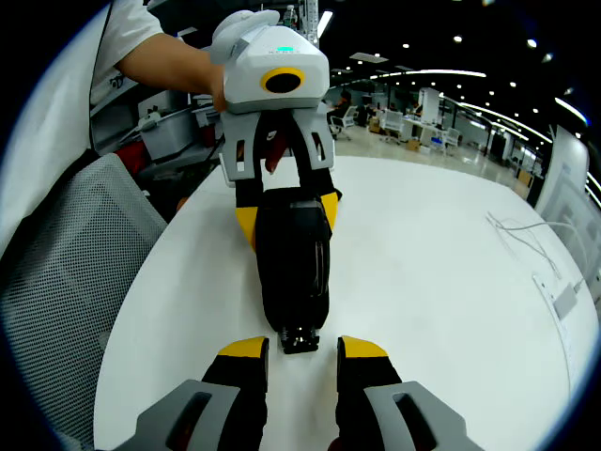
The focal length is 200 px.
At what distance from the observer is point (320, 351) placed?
12.8cm

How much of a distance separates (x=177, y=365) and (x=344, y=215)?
9.97 inches

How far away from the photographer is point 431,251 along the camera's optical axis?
20.1cm

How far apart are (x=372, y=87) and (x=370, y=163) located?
5.324 meters

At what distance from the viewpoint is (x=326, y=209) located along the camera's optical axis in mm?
167

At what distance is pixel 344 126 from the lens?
367.1cm

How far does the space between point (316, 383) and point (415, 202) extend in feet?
0.984

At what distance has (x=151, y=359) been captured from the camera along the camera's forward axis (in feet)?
0.349

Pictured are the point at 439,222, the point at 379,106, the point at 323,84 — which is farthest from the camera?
the point at 379,106

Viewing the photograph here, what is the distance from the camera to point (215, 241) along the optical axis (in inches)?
8.99

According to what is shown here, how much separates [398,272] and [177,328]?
0.215 metres

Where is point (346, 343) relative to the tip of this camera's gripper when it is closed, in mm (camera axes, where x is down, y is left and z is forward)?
(-7, -19, -33)

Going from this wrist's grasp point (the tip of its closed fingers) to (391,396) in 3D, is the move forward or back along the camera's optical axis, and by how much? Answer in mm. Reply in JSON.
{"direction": "back", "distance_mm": 81}

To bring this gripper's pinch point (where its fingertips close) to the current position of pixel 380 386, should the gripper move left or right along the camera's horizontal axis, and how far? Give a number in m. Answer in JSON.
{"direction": "right", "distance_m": 0.024}

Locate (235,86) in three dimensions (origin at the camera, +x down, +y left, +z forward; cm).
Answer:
(-10.7, 4.8, 10.5)

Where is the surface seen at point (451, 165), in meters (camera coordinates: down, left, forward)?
(-1.257, -2.566, 2.574)

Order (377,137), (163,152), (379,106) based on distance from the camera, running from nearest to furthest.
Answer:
(163,152)
(377,137)
(379,106)

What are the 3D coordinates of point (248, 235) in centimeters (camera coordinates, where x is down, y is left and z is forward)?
(-0.2, 4.4, 15.8)

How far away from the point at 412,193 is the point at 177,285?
0.384 metres

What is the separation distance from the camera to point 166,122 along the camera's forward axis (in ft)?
2.705

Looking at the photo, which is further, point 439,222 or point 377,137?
point 377,137

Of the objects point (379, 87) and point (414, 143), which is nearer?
point (414, 143)

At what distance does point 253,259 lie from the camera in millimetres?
205

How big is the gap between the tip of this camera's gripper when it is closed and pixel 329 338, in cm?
2.3

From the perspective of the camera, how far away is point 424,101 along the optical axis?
3201 millimetres

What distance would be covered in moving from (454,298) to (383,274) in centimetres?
8.1

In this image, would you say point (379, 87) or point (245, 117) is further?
point (379, 87)
